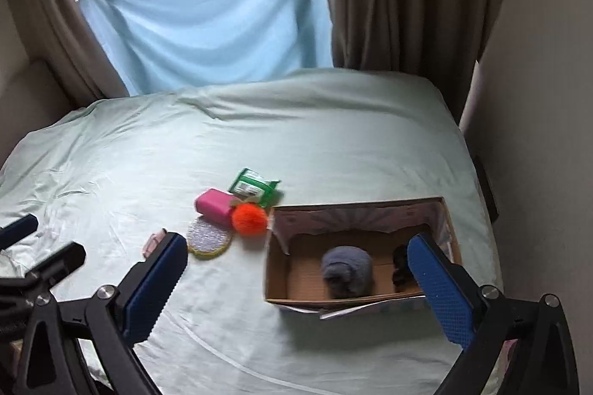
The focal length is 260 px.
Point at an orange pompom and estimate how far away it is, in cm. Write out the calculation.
Location: (249, 217)
Edge pixels: (248, 202), (250, 235)
Size in the image = sqrt((250 - 248)^2 + (235 - 202)^2) = 33 px
Real size ≈ 6.6 cm
Depth = focal length * real size / size in the image = 260 * 6.6 / 33 = 52.0 cm
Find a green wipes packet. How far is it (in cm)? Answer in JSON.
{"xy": [249, 186], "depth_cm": 57.8}
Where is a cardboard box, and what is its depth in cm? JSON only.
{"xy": [303, 232], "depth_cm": 49.6}
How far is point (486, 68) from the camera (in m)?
0.661
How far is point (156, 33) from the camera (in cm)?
97.2
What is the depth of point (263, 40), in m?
1.002
